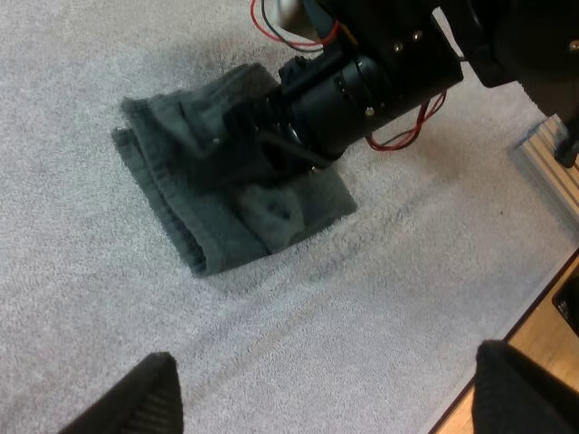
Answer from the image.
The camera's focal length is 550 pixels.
Prompt: Tell me the distance between the camera and the surface at (517, 155). (Unit: centimetres) No need to be exact.
Response: 59 centimeters.

Prompt: Between the surface at (517, 155) and the surface at (207, 239), how far is it, in centimetres? No need to be exact.
Response: 36 centimeters.

Prompt: Find the depth of the surface at (270, 118). (Unit: centimetres) No need to be exact.
Response: 35 centimeters.

Prompt: How far is the surface at (175, 137) from me, looking through this camera, in centimetres? No need to be exact.
Response: 42 centimeters.

Prompt: distance camera the surface at (78, 244)
(Unit: centimetres) No need to be exact.
Response: 38 centimeters.

